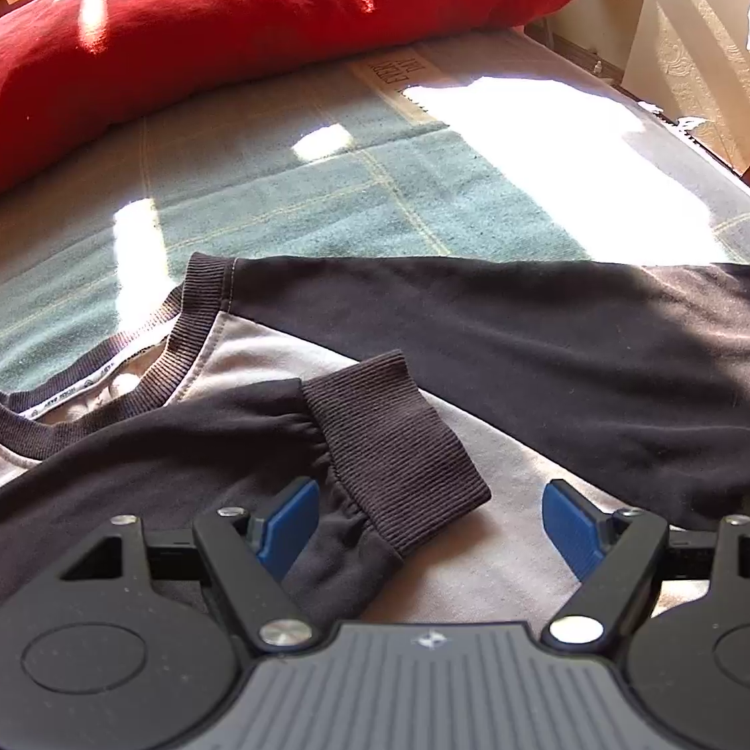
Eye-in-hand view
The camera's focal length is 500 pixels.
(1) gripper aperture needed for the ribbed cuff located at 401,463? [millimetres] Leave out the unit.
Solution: 46
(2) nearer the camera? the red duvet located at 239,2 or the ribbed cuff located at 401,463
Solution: ribbed cuff
